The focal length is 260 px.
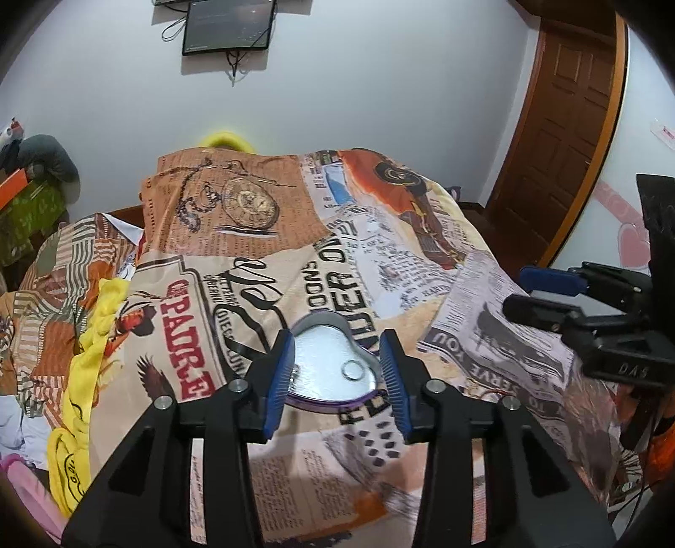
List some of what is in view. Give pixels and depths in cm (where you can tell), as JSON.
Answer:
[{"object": "bedspread", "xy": [329, 197], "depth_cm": 64.0}, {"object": "newspaper-and-pocket-watch print cover", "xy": [262, 202], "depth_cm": 52.1}, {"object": "plain white wall", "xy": [379, 84], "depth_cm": 114.3}, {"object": "panelled brown wooden door", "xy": [561, 139]}, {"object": "dark screen", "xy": [230, 25]}]

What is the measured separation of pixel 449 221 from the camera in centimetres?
61.1

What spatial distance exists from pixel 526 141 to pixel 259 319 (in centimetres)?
221.4

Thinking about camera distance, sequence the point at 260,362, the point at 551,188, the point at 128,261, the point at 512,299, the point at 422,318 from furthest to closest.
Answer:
the point at 551,188 > the point at 128,261 > the point at 422,318 > the point at 512,299 > the point at 260,362

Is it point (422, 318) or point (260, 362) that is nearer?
point (260, 362)

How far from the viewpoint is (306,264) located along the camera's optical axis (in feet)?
1.125

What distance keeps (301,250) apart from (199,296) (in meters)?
0.216

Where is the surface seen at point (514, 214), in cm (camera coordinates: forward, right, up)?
(170.1, 142.2, 46.0)

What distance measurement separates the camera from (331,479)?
162mm

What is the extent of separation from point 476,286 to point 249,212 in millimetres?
431

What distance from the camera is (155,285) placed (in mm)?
337

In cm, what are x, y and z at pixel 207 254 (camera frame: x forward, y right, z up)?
(40.7, -22.5, 2.9)

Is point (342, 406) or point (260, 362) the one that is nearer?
point (260, 362)

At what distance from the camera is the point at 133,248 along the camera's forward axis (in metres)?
0.616

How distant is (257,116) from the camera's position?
107.4 cm

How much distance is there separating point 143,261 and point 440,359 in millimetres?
451

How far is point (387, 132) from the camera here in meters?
1.373

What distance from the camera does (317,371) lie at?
226 mm
